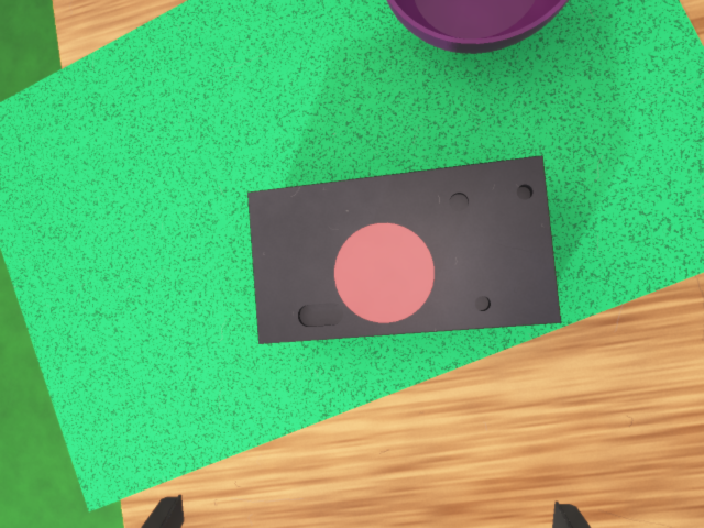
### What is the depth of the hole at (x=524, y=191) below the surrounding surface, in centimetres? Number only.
0.5

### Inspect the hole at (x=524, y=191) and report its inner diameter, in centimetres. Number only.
0.6

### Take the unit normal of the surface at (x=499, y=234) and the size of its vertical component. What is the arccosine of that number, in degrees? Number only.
0

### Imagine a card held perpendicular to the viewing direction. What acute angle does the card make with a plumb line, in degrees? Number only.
80

